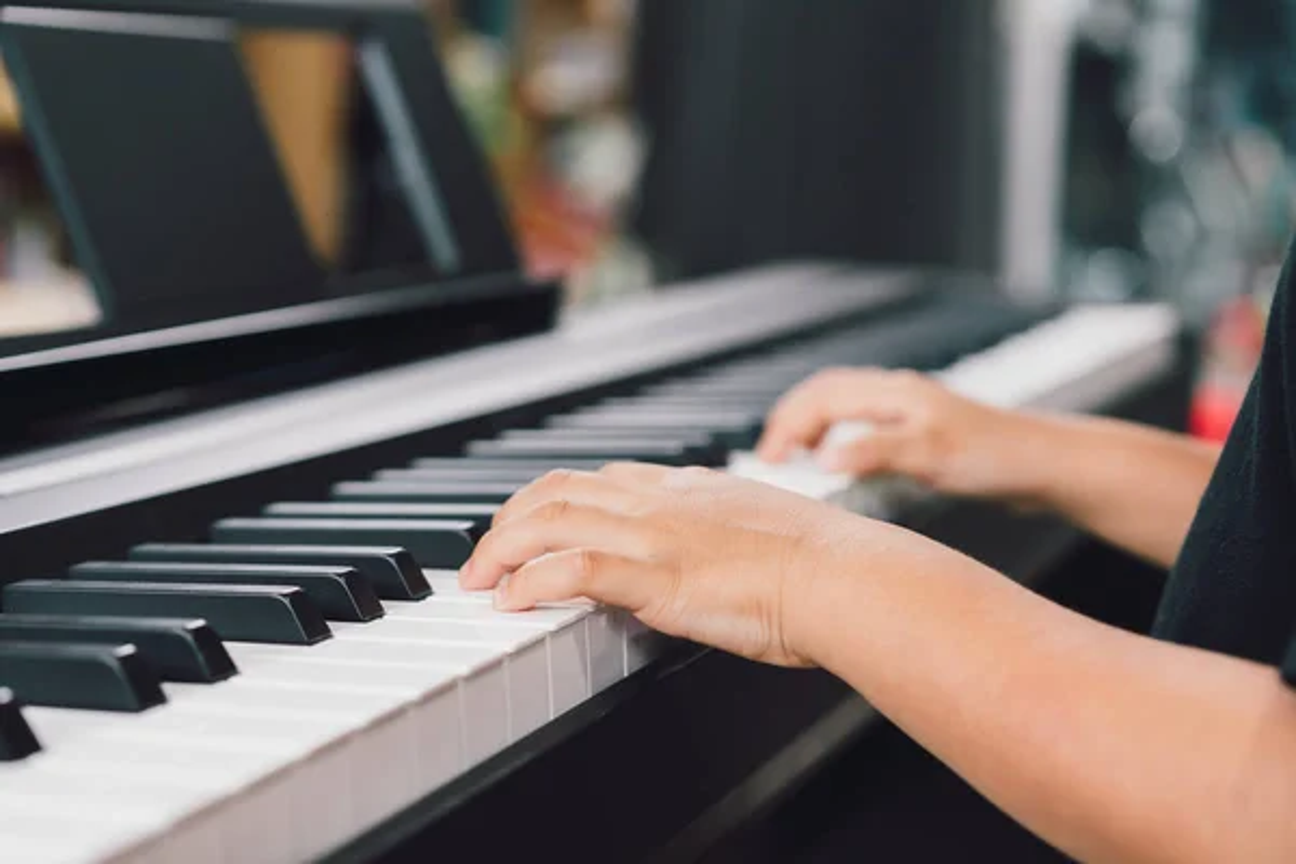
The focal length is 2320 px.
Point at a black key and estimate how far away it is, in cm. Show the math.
Pixel: (309, 579)
Edges: (74, 567), (376, 595)
Apparent span = √((376 - 74)² + (595 - 567)²) = 303 px
True span ≈ 8.2 cm
Depth = focal length · true span / apparent span = 2320 · 8.2 / 303 = 62.8 cm
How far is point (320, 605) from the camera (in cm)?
62.6
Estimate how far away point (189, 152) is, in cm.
86.1
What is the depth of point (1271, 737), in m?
0.57
